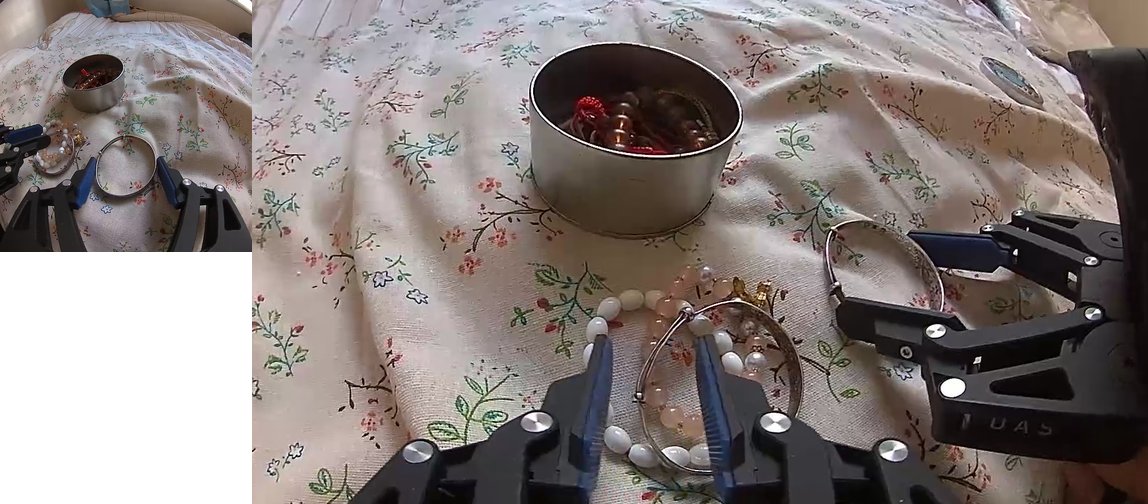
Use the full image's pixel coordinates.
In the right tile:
Q1. The round metal tin at pixel (626, 195) — how wide is it in reality? I need it in m. Return JSON.
A1. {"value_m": 0.087}

Q2. Estimate depth: the round metal tin at pixel (626, 195). I need it in m. Return JSON.
A2. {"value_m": 0.160}

Q3. In this picture, how far from the camera is the bedspread at pixel (330, 214)? I need it in m. Return JSON.
A3. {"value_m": 0.182}

